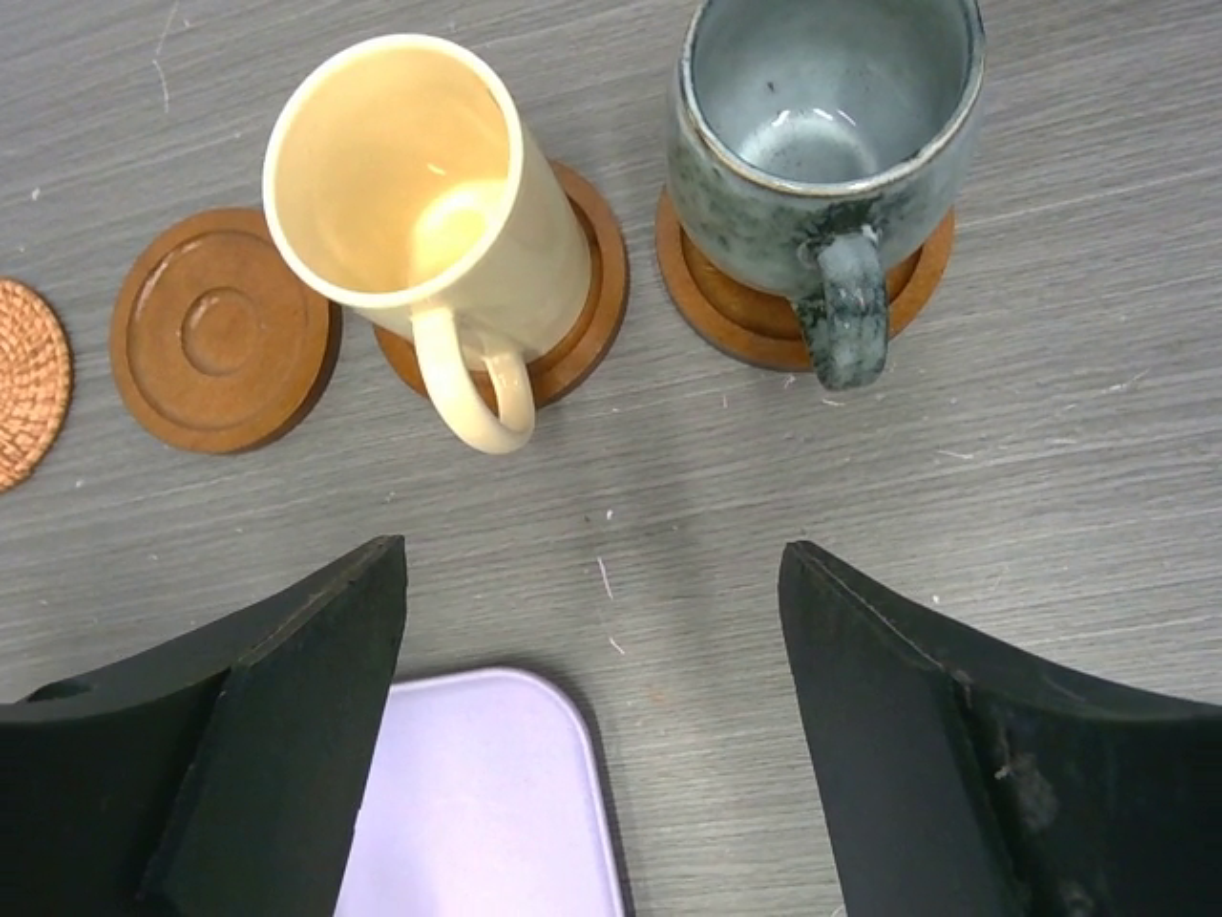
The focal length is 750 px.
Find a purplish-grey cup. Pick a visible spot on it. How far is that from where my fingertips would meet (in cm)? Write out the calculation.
Where the fingertips would meet: pixel (589, 557), depth ≈ 14.9 cm
Purplish-grey cup: pixel (821, 138), depth ≈ 27.6 cm
Forward = object depth − fingertip depth = 27.6 − 14.9 = 12.7 cm
Right of the fingertips ≈ 8.4 cm
Down from the fingertips ≈ -14.0 cm
Distance = √(forward² + right² + down²) = √(12.7² + 8.4² + (-14.0)²) = 20.7 cm
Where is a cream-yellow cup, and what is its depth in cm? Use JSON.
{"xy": [417, 205], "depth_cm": 29.0}
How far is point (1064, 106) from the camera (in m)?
0.28
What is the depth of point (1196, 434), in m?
0.26
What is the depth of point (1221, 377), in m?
0.26
